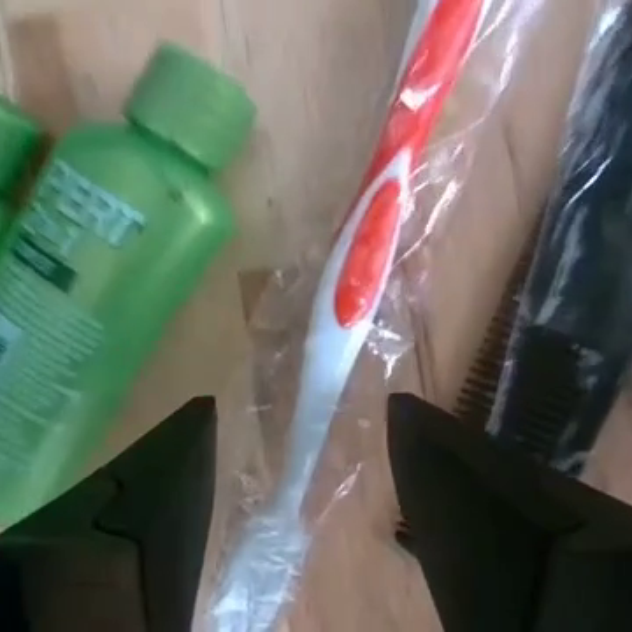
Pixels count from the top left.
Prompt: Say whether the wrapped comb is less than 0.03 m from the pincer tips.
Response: No.

